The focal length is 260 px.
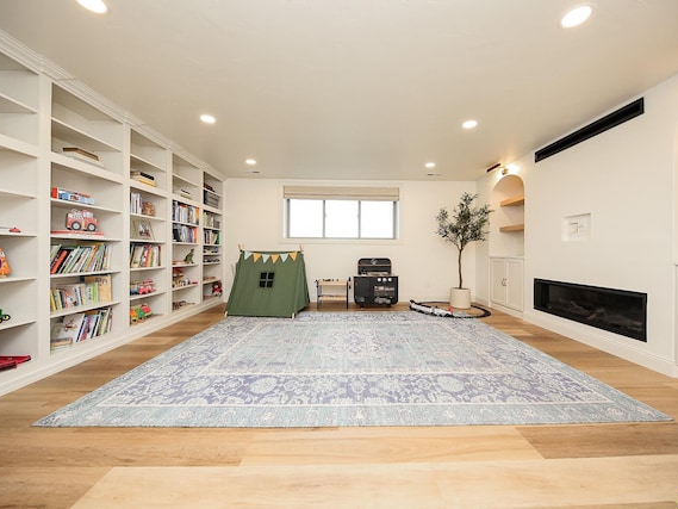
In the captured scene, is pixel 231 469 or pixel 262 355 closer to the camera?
pixel 231 469

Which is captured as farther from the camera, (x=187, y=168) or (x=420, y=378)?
(x=187, y=168)

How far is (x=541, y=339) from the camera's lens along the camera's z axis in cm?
286

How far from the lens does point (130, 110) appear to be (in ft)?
9.39

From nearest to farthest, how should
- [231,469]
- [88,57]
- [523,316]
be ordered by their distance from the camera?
[231,469]
[88,57]
[523,316]

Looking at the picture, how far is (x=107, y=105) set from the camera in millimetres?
2715

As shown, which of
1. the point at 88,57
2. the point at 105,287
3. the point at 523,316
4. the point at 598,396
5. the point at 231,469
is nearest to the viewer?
the point at 231,469

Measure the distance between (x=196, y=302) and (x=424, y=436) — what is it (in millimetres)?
4045

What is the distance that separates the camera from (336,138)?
3342 mm

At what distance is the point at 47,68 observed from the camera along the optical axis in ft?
7.07

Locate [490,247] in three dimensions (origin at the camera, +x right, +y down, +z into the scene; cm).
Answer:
(276, -13, 463)

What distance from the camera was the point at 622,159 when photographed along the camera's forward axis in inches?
93.6

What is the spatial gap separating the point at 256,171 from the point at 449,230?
3.69 m

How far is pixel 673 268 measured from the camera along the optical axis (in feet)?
6.46

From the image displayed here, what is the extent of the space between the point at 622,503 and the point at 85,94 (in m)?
4.40

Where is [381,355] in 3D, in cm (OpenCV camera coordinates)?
(41, 95, 244)

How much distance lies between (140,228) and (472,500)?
3.99 meters

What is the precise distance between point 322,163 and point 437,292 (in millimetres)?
3360

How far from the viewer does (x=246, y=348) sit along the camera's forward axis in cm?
268

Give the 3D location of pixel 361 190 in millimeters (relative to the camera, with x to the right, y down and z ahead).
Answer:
(476, -1277, 5221)

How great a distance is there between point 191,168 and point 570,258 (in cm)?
556

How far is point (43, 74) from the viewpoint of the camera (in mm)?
2162

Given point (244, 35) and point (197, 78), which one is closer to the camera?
point (244, 35)
